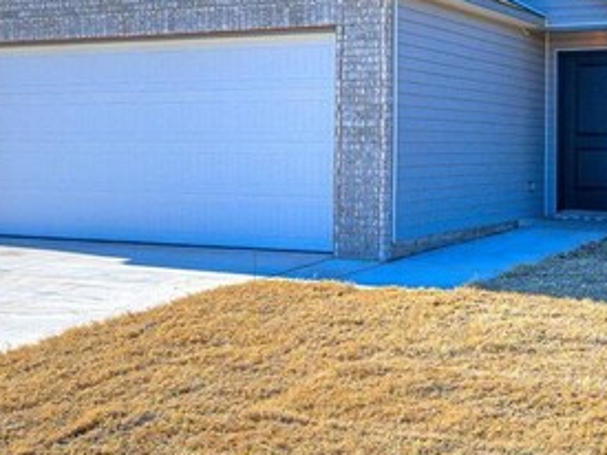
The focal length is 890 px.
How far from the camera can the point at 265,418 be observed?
4933mm

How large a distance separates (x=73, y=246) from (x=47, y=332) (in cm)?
490

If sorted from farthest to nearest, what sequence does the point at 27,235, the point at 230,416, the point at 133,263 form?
1. the point at 27,235
2. the point at 133,263
3. the point at 230,416

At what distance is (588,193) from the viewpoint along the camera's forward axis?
13.9 metres

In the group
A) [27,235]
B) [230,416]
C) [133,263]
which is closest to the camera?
[230,416]

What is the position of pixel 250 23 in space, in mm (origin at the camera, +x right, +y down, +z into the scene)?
(-614, -2402, 10463)

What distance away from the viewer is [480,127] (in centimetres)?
1194

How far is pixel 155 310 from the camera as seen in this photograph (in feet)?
24.5

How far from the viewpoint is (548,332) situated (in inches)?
248

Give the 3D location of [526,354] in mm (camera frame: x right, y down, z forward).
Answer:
(1458, 826, 5797)

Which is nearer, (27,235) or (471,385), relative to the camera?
(471,385)

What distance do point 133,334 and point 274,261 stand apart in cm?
332

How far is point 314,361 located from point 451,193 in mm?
5820

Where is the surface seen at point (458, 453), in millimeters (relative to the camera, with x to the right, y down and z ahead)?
(738, 1060, 4286)

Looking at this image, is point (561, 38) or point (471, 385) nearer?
point (471, 385)

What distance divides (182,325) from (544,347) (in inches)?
104

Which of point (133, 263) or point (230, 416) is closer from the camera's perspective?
point (230, 416)

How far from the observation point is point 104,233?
12.2 m

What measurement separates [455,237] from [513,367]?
229 inches

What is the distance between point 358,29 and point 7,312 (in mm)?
4568

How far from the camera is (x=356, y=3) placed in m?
9.76

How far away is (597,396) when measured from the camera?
4.91m

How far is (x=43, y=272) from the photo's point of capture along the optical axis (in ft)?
31.8
